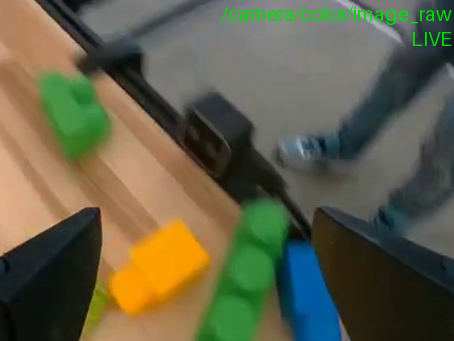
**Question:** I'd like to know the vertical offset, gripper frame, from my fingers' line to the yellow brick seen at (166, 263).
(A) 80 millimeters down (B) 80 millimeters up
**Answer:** A

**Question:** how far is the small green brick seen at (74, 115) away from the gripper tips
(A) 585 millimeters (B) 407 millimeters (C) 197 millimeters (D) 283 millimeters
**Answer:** C

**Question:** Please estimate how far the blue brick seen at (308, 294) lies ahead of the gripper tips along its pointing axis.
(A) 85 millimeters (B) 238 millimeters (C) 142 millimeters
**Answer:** A

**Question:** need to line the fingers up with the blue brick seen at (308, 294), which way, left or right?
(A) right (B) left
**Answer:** A

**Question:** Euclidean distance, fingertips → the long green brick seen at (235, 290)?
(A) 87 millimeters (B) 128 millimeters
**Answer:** B

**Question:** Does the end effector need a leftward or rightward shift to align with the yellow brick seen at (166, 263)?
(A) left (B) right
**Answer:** A

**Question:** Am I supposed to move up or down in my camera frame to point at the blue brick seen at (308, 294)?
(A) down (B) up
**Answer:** A

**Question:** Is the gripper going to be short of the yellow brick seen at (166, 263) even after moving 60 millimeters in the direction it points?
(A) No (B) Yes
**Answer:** B

